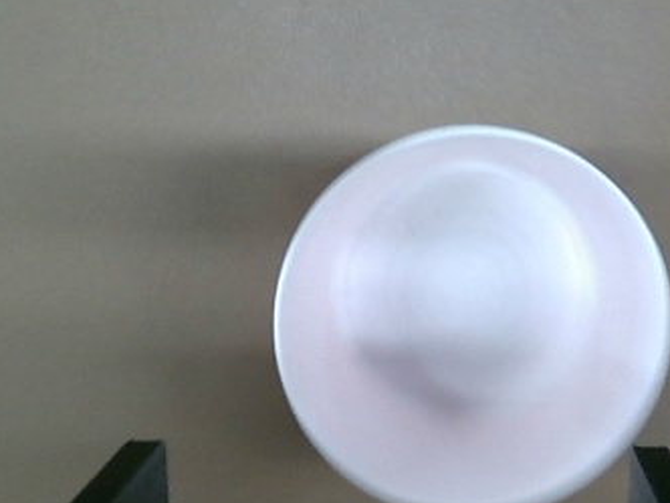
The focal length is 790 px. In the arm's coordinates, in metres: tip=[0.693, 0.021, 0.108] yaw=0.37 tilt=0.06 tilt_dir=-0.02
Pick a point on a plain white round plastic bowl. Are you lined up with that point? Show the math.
Plain white round plastic bowl: at (473, 308)
Going straight down, the gripper lands at: (404, 310)
Offset right in the picture ≈ 0.025 m
Offset up in the picture ≈ 0.000 m
Picture right, in the arm's axes = (cos(yaw), sin(yaw)) = (cos(0.37), sin(0.37)) = (0.932, 0.362)
Picture up, in the arm's axes = (-sin(yaw), cos(yaw)) = (-0.362, 0.932)
Move = offset right × picture right + offset up × picture up = 0.025 × (0.932, 0.362) + 0.000 × (-0.362, 0.932) = (0.023, 0.009) m
Target = tip + move = (0.693, 0.021) + (0.023, 0.009) = (0.716, 0.030) m
Distance to move = √(0.023² + 0.009²) = 0.025 m
Lined up (within 0.02 m)? 0.025 ≥ 0.02, so no
